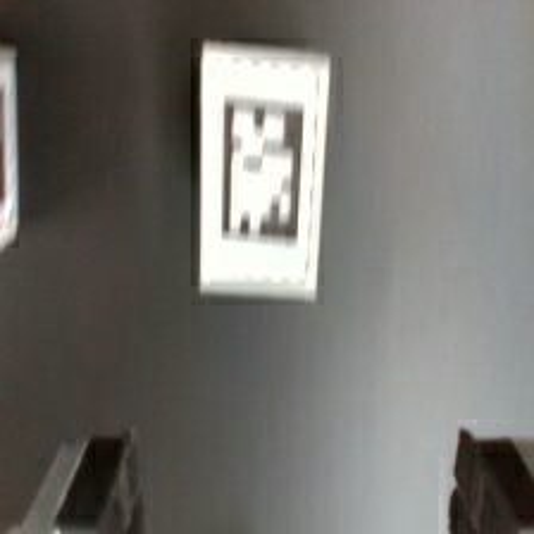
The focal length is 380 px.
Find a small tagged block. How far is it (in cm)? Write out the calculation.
Position in the image: (263, 110)
Endpoints: (201, 171), (323, 171)
Size in the image = 323 - 201 = 122 px
True size ~ 3.1 cm
Depth = focal length * true size / size in the image = 380 * 3.1 / 122 = 9.7 cm
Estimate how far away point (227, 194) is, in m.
0.096
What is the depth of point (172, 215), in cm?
12.6
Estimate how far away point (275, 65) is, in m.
0.091
